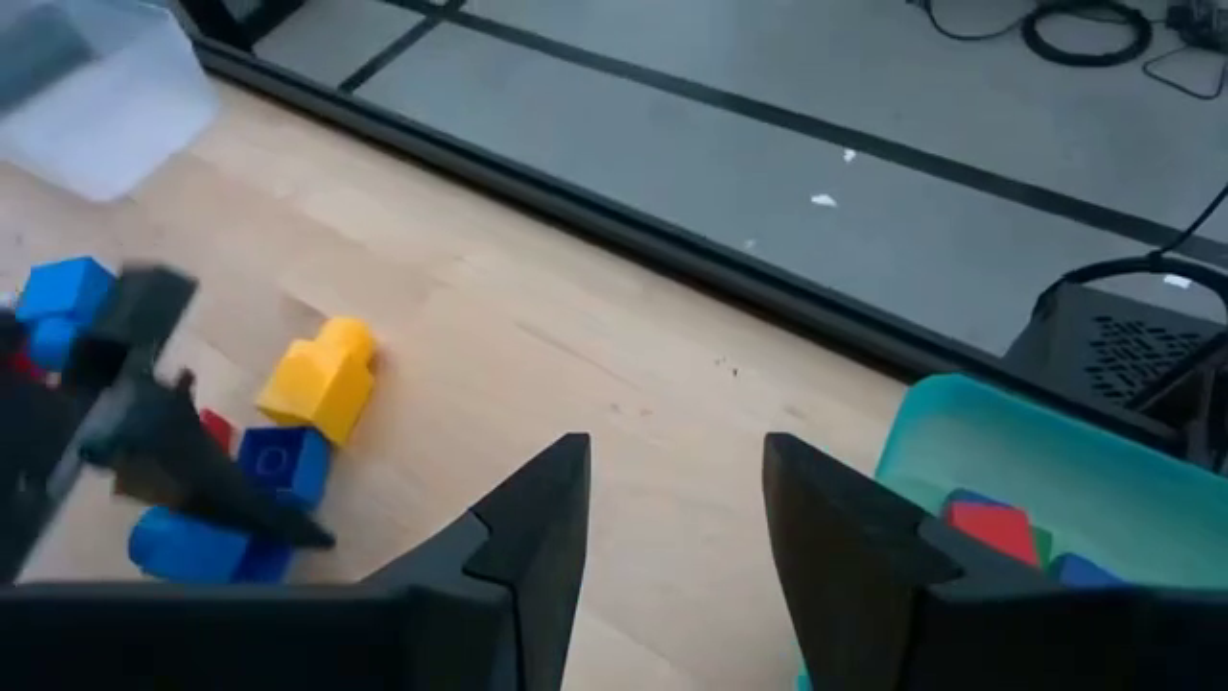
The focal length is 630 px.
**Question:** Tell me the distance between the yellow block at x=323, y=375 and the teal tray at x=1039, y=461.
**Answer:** roughly 29.7 centimeters

